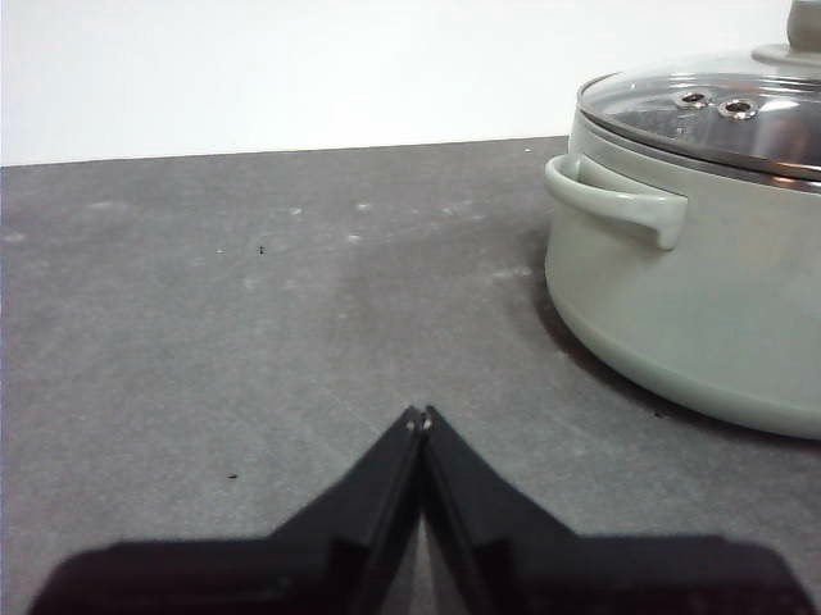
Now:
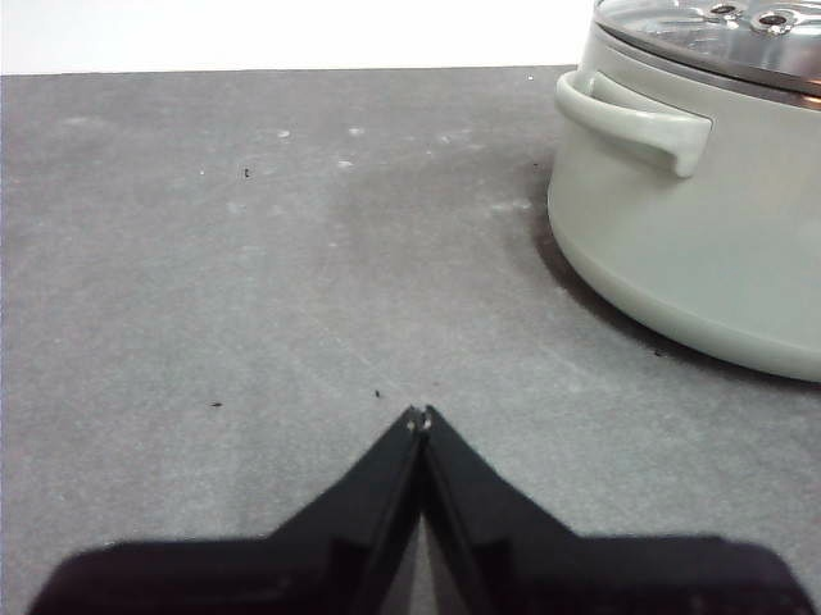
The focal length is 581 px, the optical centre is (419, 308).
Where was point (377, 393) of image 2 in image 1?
hidden
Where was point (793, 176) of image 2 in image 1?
[767, 247]
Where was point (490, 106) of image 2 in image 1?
[490, 178]
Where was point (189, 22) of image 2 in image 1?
[207, 111]
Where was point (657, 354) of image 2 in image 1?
[657, 415]
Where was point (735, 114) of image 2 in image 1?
[708, 193]
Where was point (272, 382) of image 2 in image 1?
[286, 453]
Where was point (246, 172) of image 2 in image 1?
[261, 249]
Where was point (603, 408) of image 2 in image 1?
[607, 470]
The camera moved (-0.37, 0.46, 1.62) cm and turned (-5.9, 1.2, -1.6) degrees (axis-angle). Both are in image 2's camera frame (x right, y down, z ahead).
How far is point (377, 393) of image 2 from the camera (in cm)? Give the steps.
In image 1: hidden, so can't triangulate
Depth by eye ≈ 27.5 cm
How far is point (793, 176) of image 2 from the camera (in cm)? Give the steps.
In image 1: (767, 247)
Lens distortion: small
Without the rotation = (767, 247) rotated by (5.9, -1.2, 1.6) degrees = (758, 196)
Disparity in x = 758 - 793 = -35 px
Pixels from centre = 758 - 419 = 339 px
Depth = (focal length * move right - pixels from centre * move ahead) / disparity = (581 * (-0.37) - 339 * 1.62) / (-35) = (-214.97 - 549.18) / (-35) = -764.15 / (-35) = 21.8 cm
